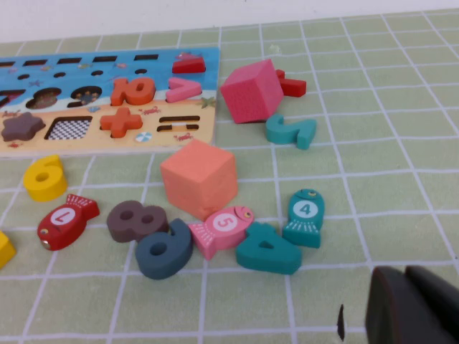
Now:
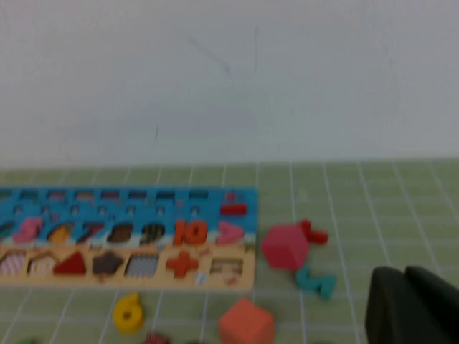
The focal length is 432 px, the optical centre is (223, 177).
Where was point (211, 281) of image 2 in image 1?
[159, 139]
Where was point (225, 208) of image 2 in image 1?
[178, 65]
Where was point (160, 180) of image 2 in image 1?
[99, 48]
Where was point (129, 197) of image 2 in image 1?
[58, 63]
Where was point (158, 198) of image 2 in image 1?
[94, 62]
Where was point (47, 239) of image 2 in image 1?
out of view
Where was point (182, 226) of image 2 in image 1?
[123, 84]
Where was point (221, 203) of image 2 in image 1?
[174, 62]
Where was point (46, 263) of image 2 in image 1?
out of view
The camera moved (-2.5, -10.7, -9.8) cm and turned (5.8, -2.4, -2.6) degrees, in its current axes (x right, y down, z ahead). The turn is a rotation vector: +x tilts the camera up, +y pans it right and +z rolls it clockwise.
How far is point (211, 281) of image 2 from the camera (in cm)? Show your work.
Match in image 1: (159, 139)
Lens distortion: small
Without the rotation = (159, 139) rotated by (-5.8, 2.4, 2.6) degrees = (178, 180)
Shift in y = 180 - 281 = -101 px
Pixels from centre = 180 - 177 = 3 px
Depth = (focal length * move down - pixels from centre * move ahead) / shift = (432 * (-10.7) - 3 * (-9.8)) / (-101) = (-4622.4 - (-29.4)) / (-101) = -4593 / (-101) = 45.5 cm
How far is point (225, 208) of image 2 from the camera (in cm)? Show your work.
Match in image 1: (178, 65)
Lens distortion: small
Without the rotation = (178, 65) rotated by (-5.8, 2.4, 2.6) degrees = (201, 109)
Shift in y = 109 - 208 = -99 px
Pixels from centre = 109 - 177 = -68 px
Depth = (focal length * move down - pixels from centre * move ahead) / shift = (432 * (-10.7) - (-68) * (-9.8)) / (-99) = (-4622.4 - 666.4) / (-99) = -5288.8 / (-99) = 53.4 cm
